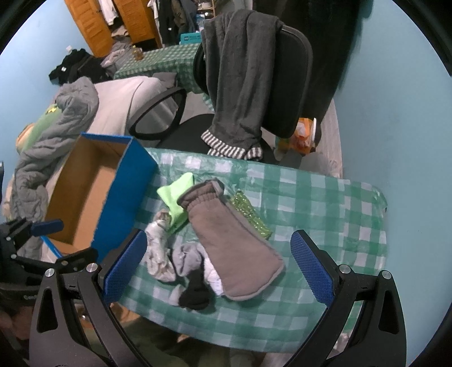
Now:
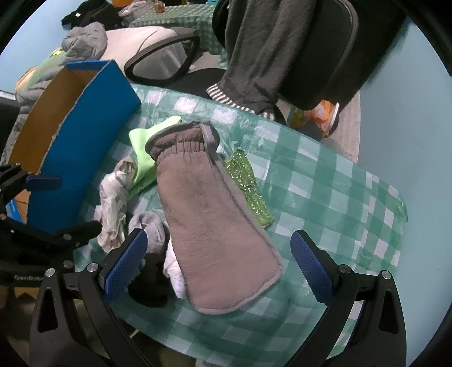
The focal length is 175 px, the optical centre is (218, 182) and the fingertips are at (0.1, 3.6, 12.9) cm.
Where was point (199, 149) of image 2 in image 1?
[213, 197]
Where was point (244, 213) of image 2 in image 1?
[250, 231]
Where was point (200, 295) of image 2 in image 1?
[232, 287]
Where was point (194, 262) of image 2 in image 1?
[224, 266]
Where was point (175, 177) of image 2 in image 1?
[203, 217]
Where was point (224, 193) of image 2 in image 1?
[234, 221]
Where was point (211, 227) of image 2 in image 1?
[231, 243]
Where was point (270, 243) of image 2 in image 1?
[272, 248]
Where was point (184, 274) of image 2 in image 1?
[220, 275]
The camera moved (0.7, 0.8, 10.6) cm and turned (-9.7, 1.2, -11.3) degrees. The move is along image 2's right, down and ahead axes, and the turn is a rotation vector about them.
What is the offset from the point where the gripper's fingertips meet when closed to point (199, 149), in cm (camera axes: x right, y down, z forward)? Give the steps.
Match in image 1: (213, 197)
Lens distortion: small
Without the rotation = (213, 197) rotated by (9.7, -1.2, 11.3) degrees = (209, 166)
Disparity in y = 166 - 149 = 17 px
Pixels from centre = 166 - 182 = -16 px
Depth = (focal length * move down - pixels from centre * move ahead) / disparity = (175 * 0.8 - (-16) * 10.6) / 17 = (140 - (-169.6)) / 17 = 309.6 / 17 = 18.2 cm
Right of the camera = (x - centre x) * depth / focal length = (199 - 218) * 18.2 / 175 = -2.0 cm
Down from the camera = (y - centre y) * depth / focal length = (149 - 182) * 18.2 / 175 = -3.4 cm
From the fingertips = (right, down, depth) - fingertips = (-2.0, -3.4, 18.2) - (0.1, 3.6, 12.9) = (-2.1, -7.0, 5.3) cm
Between the fingers? no
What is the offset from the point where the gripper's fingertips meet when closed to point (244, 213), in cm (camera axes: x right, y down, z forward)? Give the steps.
Match in image 1: (250, 231)
Lens distortion: small
Without the rotation = (250, 231) rotated by (9.7, -1.2, 11.3) degrees = (238, 205)
Disparity in y = 205 - 213 = -8 px, too small to triangulate
Estimated depth ≈ 18.1 cm
Right of the camera = (x - centre x) * depth / focal length = (244 - 218) * 18.1 / 175 = 2.7 cm
Down from the camera = (y - centre y) * depth / focal length = (213 - 182) * 18.1 / 175 = 3.2 cm
From the fingertips = (right, down, depth) - fingertips = (2.7, 3.2, 18.1) - (0.1, 3.6, 12.9) = (2.6, -0.4, 5.2) cm
Between the fingers? no
